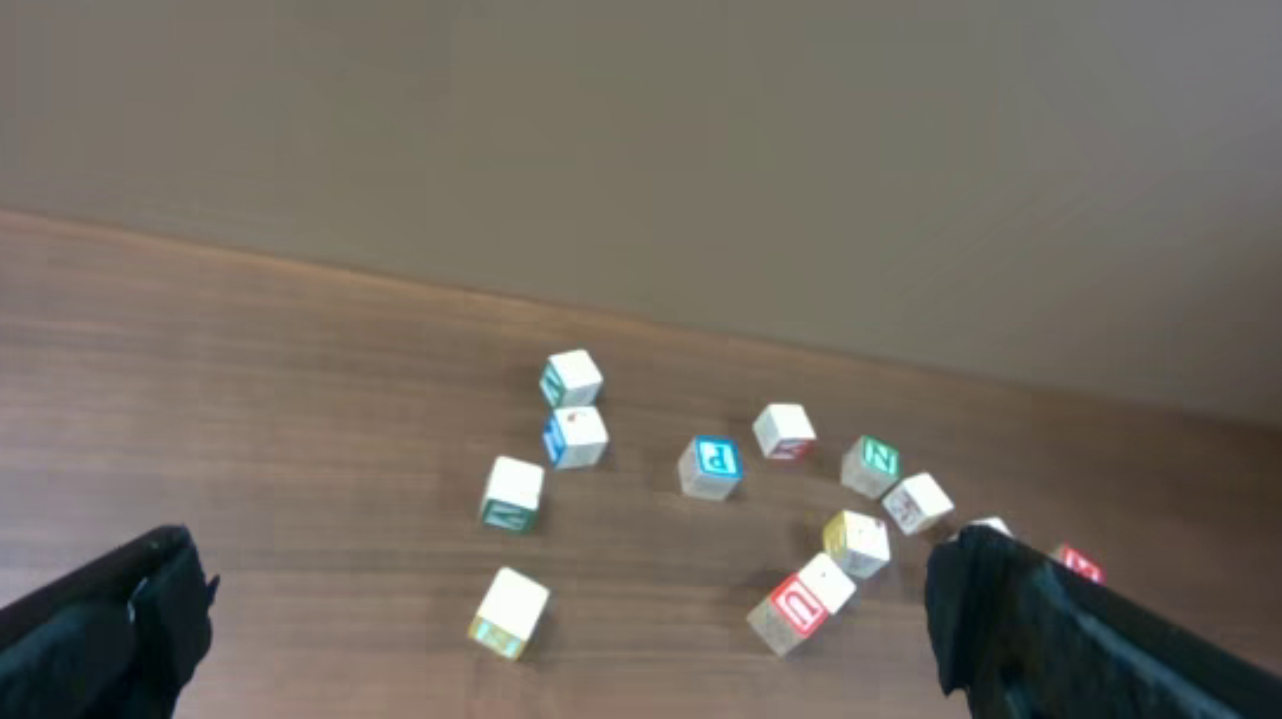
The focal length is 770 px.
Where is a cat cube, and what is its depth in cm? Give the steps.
Position in the image: (516, 597)
Edge pixels: (491, 648), (526, 578)
Size in pixels = √((526 - 491)² + (648 - 578)²) = 78 px
Actual size ≈ 4.1 cm
Depth = focal length × actual size / size in pixels = 770 × 4.1 / 78 = 40.5 cm
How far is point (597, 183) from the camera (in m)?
0.553
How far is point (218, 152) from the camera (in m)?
0.515
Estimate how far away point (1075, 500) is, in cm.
63.9
